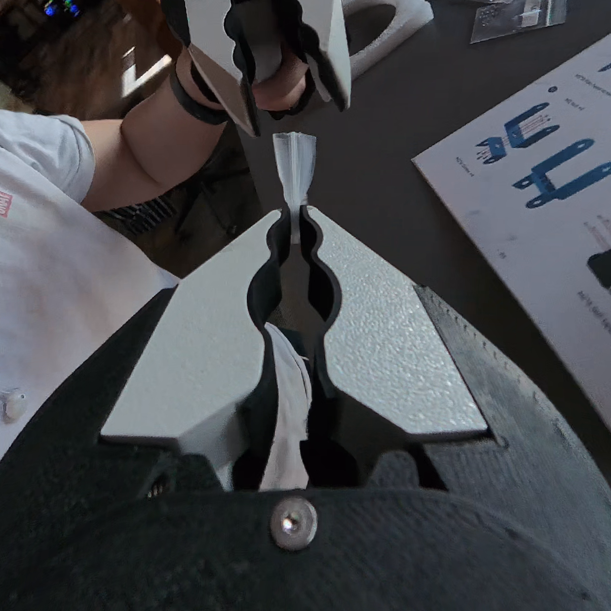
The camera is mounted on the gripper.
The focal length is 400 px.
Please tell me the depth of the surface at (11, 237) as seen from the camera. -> 27.7 cm
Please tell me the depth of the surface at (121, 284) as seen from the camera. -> 32.8 cm
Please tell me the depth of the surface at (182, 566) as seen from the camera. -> 5.2 cm
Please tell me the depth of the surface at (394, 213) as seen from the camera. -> 26.8 cm
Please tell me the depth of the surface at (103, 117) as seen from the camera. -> 396.6 cm
